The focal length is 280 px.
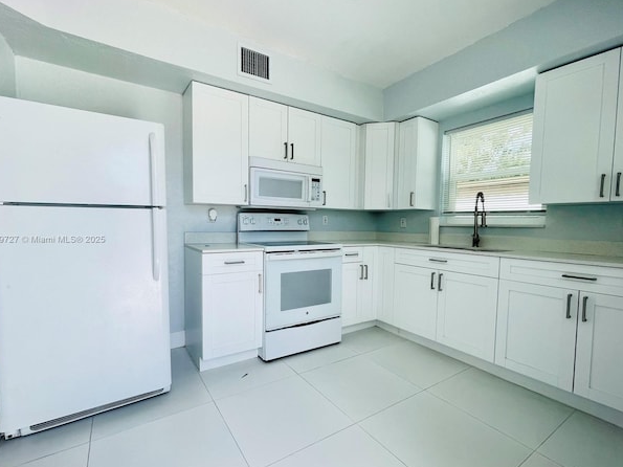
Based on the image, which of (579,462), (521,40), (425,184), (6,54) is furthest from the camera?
(425,184)

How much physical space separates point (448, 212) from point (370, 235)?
101 cm

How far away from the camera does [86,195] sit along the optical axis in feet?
4.94

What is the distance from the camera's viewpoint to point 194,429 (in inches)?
60.0

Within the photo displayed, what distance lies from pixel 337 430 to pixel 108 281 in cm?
152

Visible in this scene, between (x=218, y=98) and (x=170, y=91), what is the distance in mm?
516

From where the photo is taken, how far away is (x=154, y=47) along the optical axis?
6.41 feet

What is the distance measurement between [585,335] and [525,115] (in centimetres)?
183

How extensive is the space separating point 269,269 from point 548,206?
2306mm

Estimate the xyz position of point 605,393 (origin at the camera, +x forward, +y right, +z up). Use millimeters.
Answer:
(1643, 1683, -918)

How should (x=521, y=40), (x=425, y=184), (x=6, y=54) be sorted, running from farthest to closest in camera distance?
(x=425, y=184)
(x=521, y=40)
(x=6, y=54)

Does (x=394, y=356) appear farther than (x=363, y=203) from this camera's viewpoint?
No

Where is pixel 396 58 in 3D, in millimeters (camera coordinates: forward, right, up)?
(2616, 760, 1575)

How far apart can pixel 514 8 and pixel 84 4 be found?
2792mm

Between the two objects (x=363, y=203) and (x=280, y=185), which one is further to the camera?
(x=363, y=203)

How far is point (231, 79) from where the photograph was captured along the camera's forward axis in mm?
2264

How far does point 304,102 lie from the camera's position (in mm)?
2662

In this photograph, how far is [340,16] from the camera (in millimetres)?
2082

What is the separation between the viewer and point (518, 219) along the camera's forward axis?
2520mm

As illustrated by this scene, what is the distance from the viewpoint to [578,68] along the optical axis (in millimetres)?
1965

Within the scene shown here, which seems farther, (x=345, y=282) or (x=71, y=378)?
(x=345, y=282)

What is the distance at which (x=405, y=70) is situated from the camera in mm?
2833

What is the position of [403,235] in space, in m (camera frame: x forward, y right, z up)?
(3.48, 1.12, -0.03)
